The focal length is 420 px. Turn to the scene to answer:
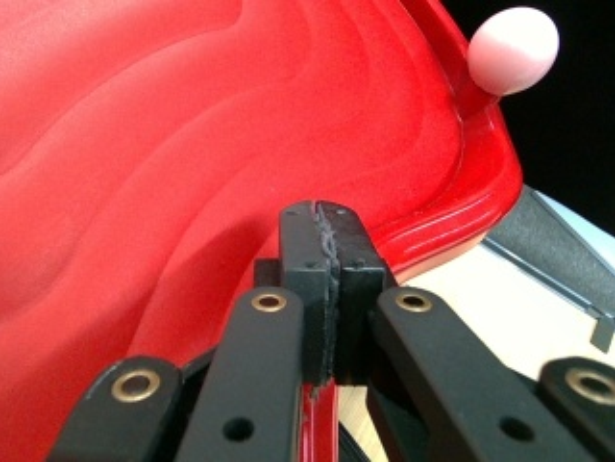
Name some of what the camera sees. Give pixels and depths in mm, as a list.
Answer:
- red lid (58, 193): 90 mm

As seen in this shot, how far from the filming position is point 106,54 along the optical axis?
0.102 meters

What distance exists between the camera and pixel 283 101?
0.438ft

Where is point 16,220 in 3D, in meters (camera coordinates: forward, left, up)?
(0.084, 0.063, 0.002)

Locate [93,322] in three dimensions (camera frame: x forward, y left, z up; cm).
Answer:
(8.8, 4.7, -2.0)

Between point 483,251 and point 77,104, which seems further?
point 483,251

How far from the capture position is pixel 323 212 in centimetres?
10.0

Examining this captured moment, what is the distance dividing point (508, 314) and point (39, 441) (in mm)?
538

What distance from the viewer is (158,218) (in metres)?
0.101

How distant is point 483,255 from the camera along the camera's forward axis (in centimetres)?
56.7

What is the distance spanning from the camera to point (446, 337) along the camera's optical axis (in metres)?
0.066

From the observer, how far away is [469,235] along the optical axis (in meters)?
0.144

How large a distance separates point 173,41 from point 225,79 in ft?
0.058

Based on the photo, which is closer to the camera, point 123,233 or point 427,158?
point 123,233

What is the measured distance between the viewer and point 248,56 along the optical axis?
0.128 metres

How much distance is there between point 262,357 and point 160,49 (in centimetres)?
9.3

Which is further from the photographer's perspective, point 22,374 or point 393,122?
point 393,122

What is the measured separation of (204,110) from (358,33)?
0.248 feet
